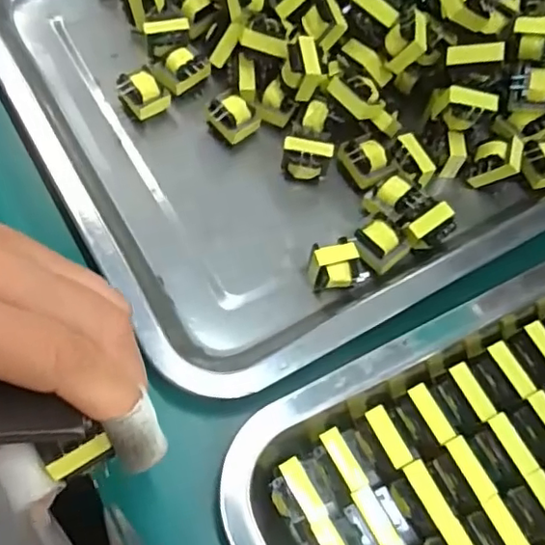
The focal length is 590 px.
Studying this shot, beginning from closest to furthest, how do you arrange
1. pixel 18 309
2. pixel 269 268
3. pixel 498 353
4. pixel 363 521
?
pixel 18 309 < pixel 363 521 < pixel 498 353 < pixel 269 268

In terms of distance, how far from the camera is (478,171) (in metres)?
0.30

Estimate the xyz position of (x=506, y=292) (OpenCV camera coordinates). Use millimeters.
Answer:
(103, 10, 270)

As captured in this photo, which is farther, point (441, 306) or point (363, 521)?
point (441, 306)

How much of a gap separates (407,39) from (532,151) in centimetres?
8.4

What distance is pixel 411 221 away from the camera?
279mm

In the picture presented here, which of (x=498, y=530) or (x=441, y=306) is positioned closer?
(x=498, y=530)

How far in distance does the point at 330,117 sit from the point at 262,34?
52 millimetres

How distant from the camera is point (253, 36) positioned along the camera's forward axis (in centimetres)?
29.4

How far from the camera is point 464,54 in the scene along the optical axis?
0.28 m

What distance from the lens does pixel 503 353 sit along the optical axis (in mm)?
252

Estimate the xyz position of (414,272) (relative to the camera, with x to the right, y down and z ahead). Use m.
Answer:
(0.063, 0.001, 0.270)

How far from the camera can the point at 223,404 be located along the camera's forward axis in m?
0.23

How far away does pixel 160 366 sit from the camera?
236 mm

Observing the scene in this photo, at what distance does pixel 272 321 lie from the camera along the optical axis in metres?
0.27

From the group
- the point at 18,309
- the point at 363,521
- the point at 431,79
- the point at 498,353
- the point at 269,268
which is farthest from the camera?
the point at 431,79

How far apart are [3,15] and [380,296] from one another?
0.835 ft

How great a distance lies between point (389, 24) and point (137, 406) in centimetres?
22.4

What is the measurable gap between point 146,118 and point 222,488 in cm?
18.8

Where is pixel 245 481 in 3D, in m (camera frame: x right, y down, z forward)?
(-0.011, 0.082, 0.225)

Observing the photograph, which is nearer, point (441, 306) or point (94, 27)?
point (441, 306)

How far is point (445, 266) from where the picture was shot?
270 mm

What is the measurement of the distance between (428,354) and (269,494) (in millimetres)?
90
